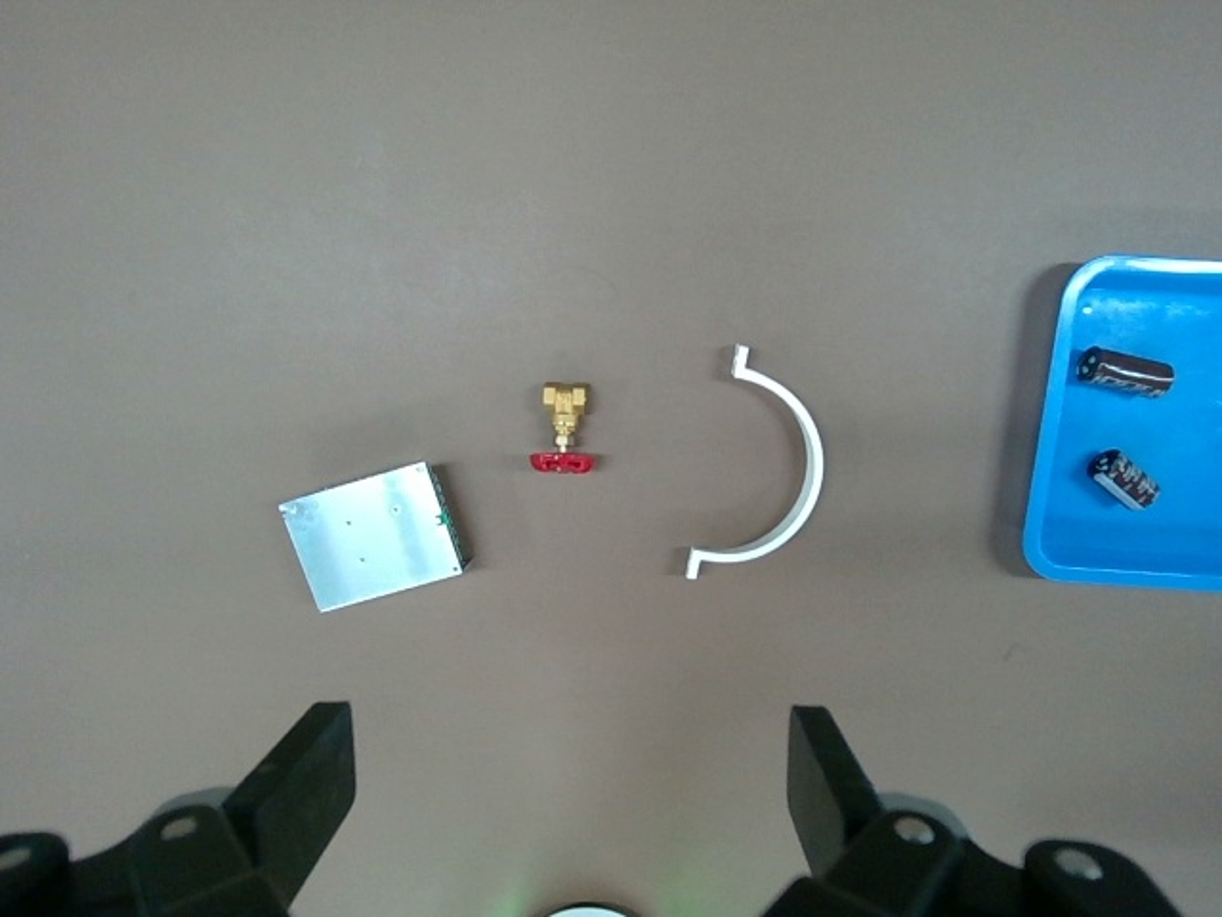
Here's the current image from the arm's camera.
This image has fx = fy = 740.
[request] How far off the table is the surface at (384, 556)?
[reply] 3.8 cm.
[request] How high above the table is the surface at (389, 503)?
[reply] 3.9 cm.
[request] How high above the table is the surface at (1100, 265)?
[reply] 3.3 cm.
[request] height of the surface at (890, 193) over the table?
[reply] 0.0 cm.
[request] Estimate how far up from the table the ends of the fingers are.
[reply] 47.3 cm.
